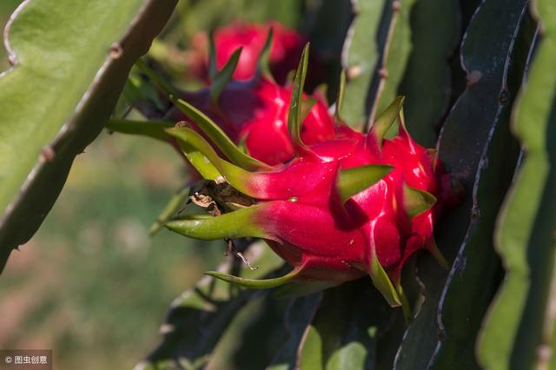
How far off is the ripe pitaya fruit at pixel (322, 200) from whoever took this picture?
Its depth is about 0.576 metres.

